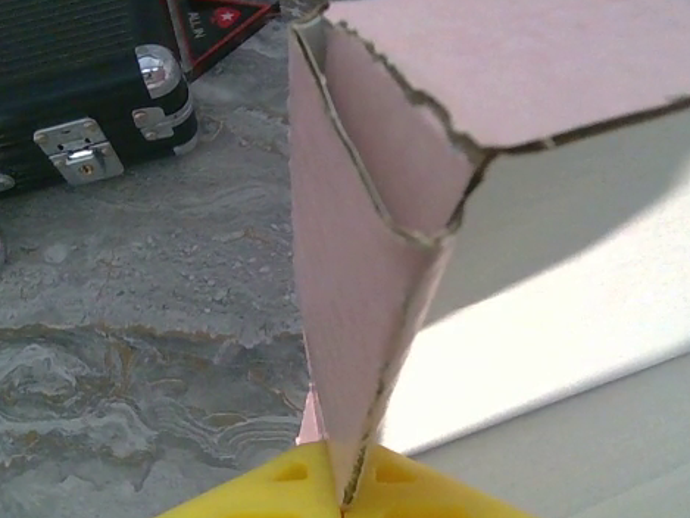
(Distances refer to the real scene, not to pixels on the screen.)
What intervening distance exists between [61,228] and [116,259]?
0.112ft

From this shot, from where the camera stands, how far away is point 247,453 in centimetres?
23.2

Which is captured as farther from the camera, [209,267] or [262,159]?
[262,159]

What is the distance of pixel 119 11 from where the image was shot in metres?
0.24

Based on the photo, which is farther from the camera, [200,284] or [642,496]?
[200,284]

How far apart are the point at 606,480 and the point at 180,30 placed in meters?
0.29

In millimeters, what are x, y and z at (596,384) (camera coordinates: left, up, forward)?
(-78, -39, 179)

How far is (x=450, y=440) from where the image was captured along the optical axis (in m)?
0.17

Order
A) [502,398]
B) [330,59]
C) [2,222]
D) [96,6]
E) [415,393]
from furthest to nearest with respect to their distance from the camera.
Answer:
1. [2,222]
2. [96,6]
3. [502,398]
4. [415,393]
5. [330,59]

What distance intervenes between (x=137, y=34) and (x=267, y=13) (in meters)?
0.11

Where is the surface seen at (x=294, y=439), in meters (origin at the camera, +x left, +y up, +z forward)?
(0.020, -0.073, 0.233)

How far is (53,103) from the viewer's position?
0.23 m

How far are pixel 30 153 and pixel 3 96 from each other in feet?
0.09

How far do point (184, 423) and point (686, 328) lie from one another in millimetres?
186

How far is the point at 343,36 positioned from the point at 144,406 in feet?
0.70

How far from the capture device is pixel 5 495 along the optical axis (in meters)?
0.22

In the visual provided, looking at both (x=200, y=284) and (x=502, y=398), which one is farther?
(x=200, y=284)

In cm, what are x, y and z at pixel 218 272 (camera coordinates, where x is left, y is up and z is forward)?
(5.8, -0.6, 26.5)

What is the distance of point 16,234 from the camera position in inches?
10.73

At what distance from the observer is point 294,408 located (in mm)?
239

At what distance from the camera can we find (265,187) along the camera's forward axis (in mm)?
284

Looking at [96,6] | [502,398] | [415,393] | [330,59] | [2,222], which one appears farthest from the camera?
[2,222]

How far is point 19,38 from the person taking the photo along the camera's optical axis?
23.7 cm
